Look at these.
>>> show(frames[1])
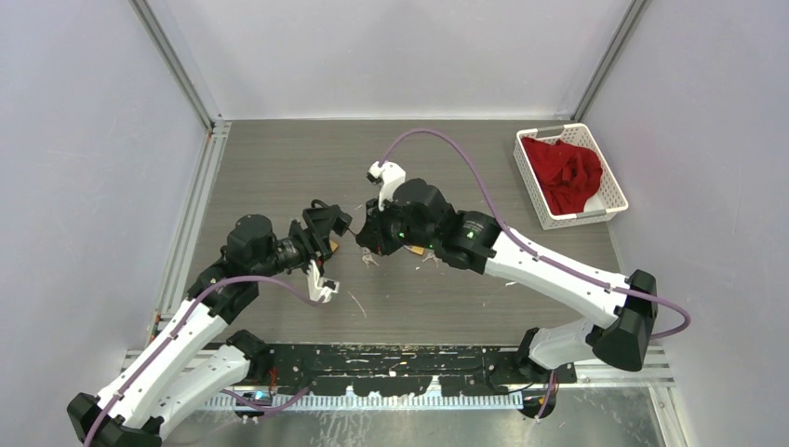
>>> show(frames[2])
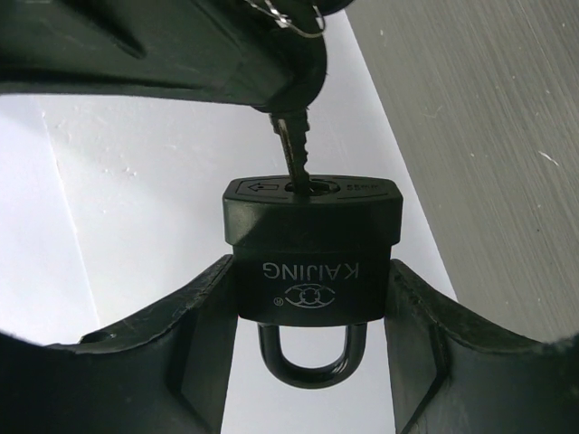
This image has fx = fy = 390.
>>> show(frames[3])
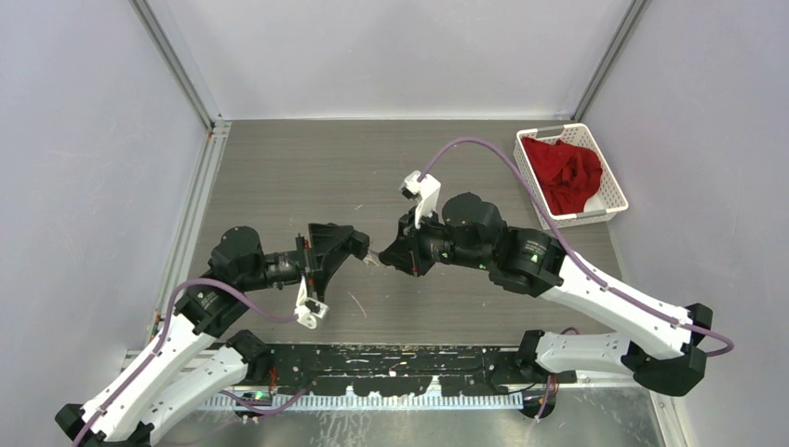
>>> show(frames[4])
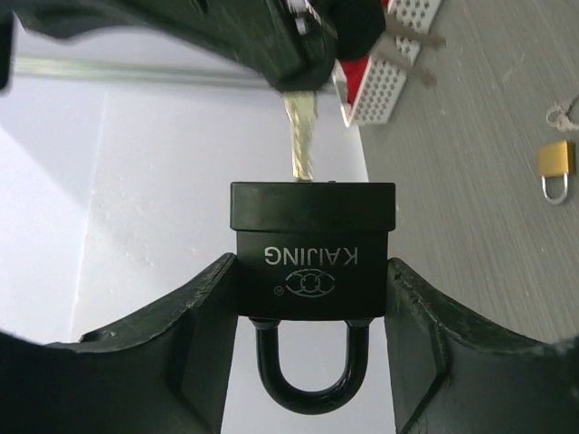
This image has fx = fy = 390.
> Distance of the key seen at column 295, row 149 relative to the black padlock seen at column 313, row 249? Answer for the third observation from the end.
30 mm
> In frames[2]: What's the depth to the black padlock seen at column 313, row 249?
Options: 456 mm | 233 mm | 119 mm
119 mm
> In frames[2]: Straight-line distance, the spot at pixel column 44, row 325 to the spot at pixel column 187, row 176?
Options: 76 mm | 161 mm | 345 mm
345 mm
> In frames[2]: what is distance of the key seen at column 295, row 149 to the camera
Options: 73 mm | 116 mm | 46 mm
116 mm
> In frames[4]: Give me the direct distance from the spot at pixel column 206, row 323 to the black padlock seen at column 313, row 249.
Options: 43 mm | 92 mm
43 mm
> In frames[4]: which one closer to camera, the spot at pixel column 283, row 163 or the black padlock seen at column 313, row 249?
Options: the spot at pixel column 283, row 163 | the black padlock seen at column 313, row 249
the black padlock seen at column 313, row 249
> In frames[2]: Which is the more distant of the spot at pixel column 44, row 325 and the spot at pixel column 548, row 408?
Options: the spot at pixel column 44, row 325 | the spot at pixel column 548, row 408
the spot at pixel column 44, row 325
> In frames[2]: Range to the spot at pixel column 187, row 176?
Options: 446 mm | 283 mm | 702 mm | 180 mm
702 mm
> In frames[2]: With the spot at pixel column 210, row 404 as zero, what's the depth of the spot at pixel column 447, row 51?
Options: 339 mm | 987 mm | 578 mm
339 mm
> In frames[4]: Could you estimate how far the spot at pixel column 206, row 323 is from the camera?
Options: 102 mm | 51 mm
102 mm
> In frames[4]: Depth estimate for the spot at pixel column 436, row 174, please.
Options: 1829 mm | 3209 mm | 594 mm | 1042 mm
594 mm
